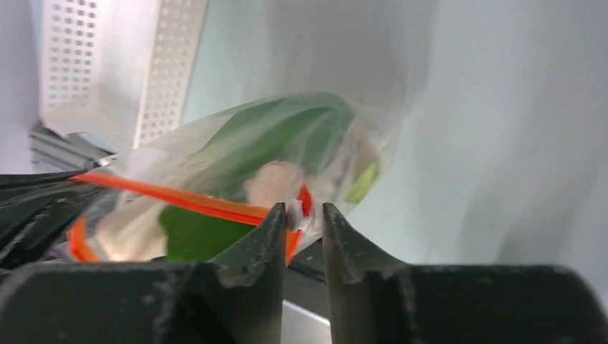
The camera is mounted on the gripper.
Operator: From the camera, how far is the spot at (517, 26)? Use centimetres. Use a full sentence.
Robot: From where the picture was taken, the spot at (517, 26) is about 28.6 centimetres away.
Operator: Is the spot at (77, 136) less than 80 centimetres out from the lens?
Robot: Yep
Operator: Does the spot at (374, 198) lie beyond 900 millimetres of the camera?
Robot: Nope
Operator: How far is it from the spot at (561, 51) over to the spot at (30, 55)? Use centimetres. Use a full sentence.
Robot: The direct distance between the spot at (561, 51) and the spot at (30, 55) works out to 86.0 centimetres.
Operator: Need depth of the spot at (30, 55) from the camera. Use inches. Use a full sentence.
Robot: The spot at (30, 55) has a depth from the camera of 24.0 inches.
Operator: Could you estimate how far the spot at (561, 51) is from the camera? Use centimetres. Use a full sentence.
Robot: Relative to the camera, the spot at (561, 51) sits at a depth of 27.8 centimetres.
